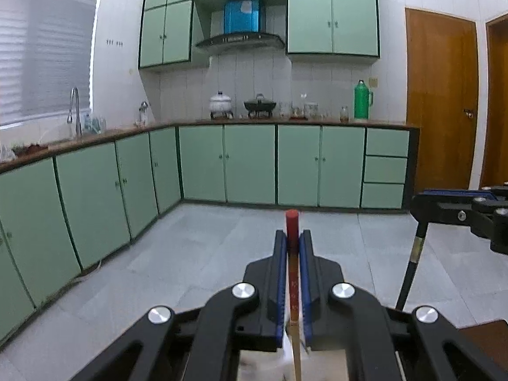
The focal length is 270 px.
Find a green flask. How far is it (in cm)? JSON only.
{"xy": [362, 95], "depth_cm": 204.9}
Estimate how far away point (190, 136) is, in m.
2.263
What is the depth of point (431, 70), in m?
2.366
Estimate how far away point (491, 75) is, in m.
2.166
